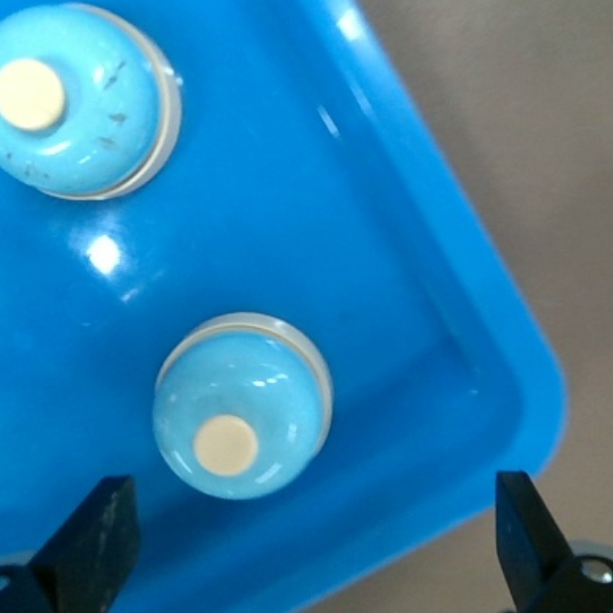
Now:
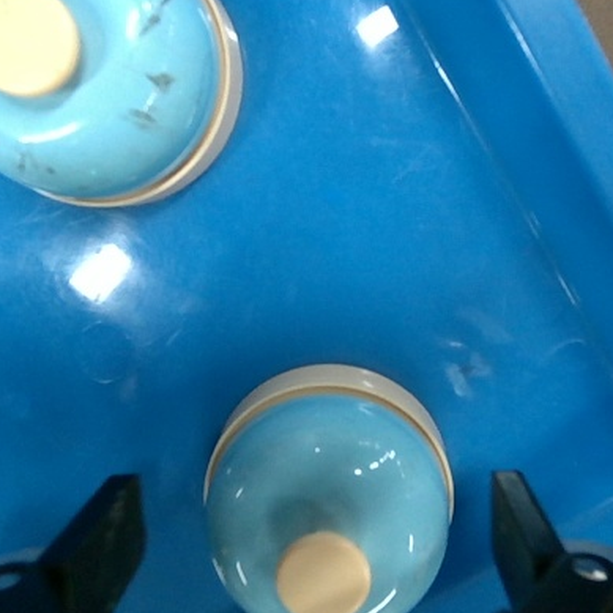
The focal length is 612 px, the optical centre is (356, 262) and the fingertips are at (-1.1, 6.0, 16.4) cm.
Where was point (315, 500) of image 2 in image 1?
[222, 395]
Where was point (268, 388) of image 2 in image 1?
[201, 327]
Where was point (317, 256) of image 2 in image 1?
[236, 234]
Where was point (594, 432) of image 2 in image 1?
[437, 362]
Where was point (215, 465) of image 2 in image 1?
[161, 378]
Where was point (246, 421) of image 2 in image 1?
[183, 349]
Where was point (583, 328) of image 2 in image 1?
[426, 287]
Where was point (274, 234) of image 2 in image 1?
[205, 218]
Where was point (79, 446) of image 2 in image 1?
[67, 371]
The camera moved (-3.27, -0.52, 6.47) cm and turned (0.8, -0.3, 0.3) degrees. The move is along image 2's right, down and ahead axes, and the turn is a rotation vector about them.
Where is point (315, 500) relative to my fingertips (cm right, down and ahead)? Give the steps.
Same point in image 1: (222, 395)
Lens distortion: small
Without the rotation = (222, 395) rotated by (-0.8, 0.3, -0.3) degrees = (226, 405)
Shift in y = 405 - 500 = -95 px
Pixels from centre = 405 - 262 = 143 px
Depth = (focal length · move down - pixels from centre · move ahead) / shift = (612 · (-0.52) - 143 · 6.47) / (-95) = (-318.24 - 925.21) / (-95) = -1243.45 / (-95) = 13.1 cm
Right of the camera = (x - centre x) · depth / focal length = (315 - 356) · 13.1 / 612 = -0.9 cm
Down from the camera = (y - centre y) · depth / focal length = (500 - 262) · 13.1 / 612 = 5.1 cm
Offset = (right, down, depth) - fingertips = (-0.9, 5.1, 13.1) - (-1.1, 6.0, 16.4) = (0.2, -0.9, -3.3) cm
If I closed now, would that point be between the fingertips? maybe
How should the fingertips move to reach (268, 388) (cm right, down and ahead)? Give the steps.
Same point in image 1: (201, 327)
Lens distortion: small
Without the rotation = (201, 327) rotated by (-0.8, 0.3, -0.3) degrees = (205, 336)
Shift in x = 205 - 268 = -63 px
Pixels from centre = 205 - 356 = -151 px
Depth = (focal length · move right - pixels from centre · move ahead) / shift = (612 · (-3.27) - (-151) · 6.47) / (-63) = (-2001.24 - (-976.97)) / (-63) = -1024.27 / (-63) = 16.3 cm
Right of the camera = (x - centre x) · depth / focal length = (268 - 356) · 16.3 / 612 = -2.3 cm
Down from the camera = (y - centre y) · depth / focal length = (388 - 262) · 16.3 / 612 = 3.4 cm
Offset = (right, down, depth) - fingertips = (-2.3, 3.4, 16.3) - (-1.1, 6.0, 16.4) = (-1.2, -2.6, -0.1) cm
If I closed now, would that point be between the fingertips? no
